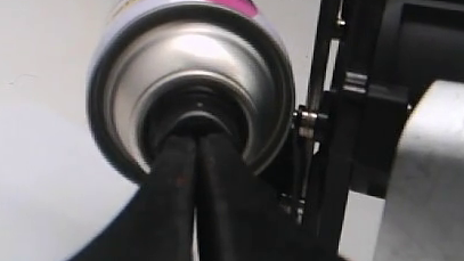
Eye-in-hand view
Question: What's the left-right and up-down distance between where the gripper is pointing and the can?
Answer: Left 0.2 cm and up 1.9 cm.

Question: Forward distance along the tool axis, fingertips to the can?
Answer: 3.3 cm.

